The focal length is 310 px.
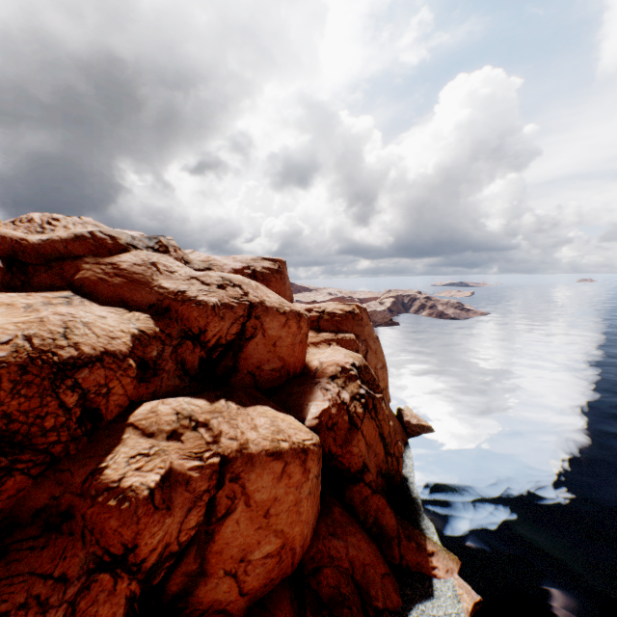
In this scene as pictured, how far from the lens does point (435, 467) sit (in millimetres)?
40938

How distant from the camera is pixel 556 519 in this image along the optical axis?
3216cm

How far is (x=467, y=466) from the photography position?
4088 cm

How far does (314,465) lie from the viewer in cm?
2383

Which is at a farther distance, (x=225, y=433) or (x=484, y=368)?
(x=484, y=368)

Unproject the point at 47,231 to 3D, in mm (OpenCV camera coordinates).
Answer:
(-27895, -8198, 33000)

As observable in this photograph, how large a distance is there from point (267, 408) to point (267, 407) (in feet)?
0.53

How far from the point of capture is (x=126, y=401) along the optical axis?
2117 cm

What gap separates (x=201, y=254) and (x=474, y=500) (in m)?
43.9

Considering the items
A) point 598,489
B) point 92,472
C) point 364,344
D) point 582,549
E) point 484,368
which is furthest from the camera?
point 484,368

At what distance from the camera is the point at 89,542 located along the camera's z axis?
15.6m

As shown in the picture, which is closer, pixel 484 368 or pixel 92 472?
pixel 92 472

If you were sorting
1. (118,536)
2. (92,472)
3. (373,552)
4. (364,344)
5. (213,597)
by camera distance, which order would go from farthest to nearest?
(364,344), (373,552), (213,597), (92,472), (118,536)

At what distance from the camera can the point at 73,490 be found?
53.2 feet

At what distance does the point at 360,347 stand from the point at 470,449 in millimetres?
21351

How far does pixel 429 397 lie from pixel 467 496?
2672 cm

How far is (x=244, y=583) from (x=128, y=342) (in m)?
18.0

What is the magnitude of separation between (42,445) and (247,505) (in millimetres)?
12286

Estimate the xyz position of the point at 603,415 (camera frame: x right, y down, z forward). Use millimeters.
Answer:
(50076, 18053, 52281)

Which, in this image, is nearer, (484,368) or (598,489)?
(598,489)

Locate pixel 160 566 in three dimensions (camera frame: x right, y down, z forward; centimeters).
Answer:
(-800, 1394, 1667)

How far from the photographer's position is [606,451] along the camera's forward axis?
42.7m

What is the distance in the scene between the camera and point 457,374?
7306cm
